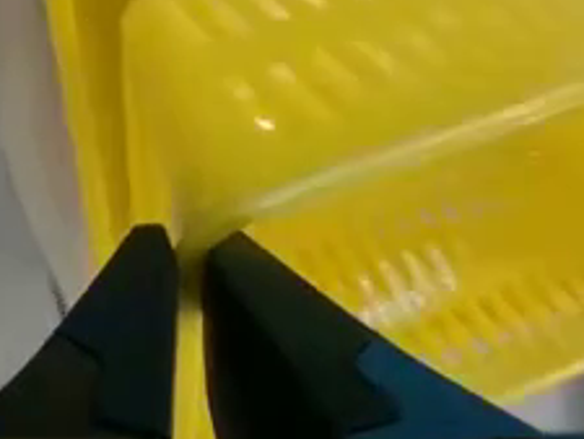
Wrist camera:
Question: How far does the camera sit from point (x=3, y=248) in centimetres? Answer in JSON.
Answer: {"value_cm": 26.9}

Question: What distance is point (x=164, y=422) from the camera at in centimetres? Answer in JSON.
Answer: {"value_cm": 6.3}

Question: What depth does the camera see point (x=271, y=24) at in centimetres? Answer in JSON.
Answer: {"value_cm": 13.3}

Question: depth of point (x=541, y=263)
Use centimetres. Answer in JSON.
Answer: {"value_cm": 21.2}

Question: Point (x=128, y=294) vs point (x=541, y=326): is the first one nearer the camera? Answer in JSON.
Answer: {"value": true}

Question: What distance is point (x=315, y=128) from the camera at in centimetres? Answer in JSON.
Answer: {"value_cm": 11.6}

